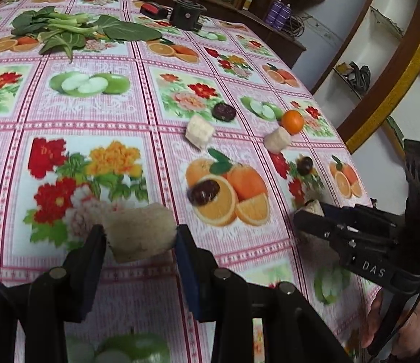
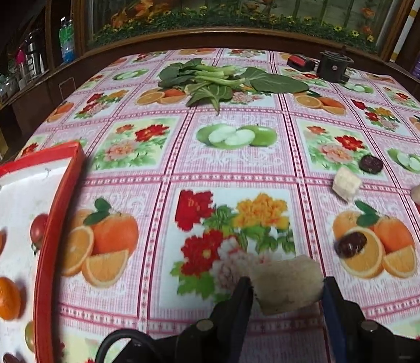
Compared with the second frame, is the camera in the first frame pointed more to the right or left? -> right
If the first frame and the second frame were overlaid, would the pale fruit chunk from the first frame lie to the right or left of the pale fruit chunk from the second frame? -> left
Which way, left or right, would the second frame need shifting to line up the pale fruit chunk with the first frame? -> left
